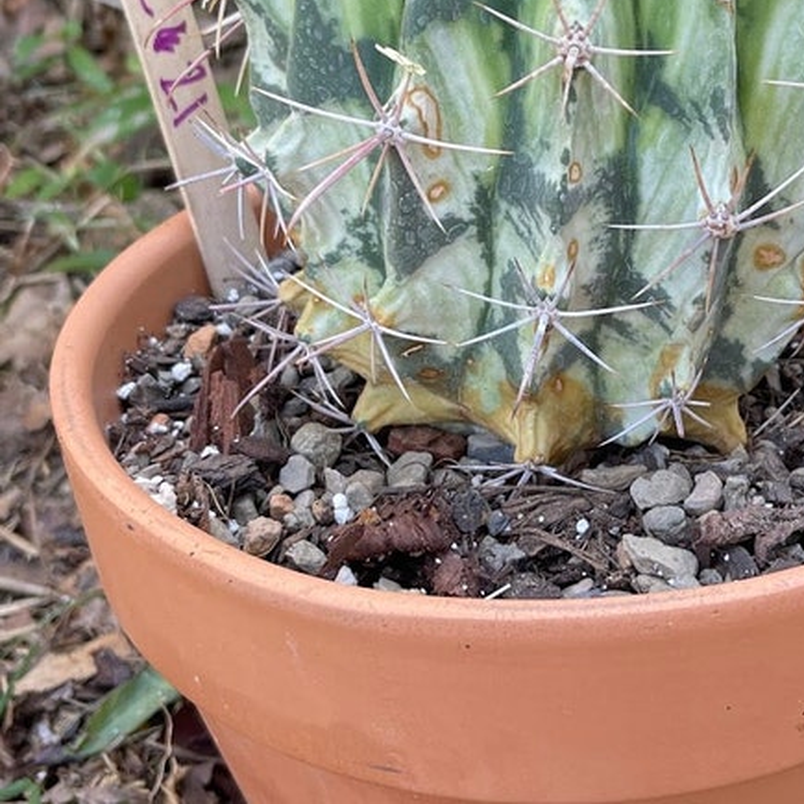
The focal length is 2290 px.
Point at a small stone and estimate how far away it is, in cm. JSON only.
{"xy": [658, 559], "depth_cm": 34.5}
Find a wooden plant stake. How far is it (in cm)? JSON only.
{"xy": [170, 48], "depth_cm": 40.4}
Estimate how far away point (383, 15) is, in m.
0.336
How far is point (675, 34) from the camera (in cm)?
33.3
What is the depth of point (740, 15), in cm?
34.2
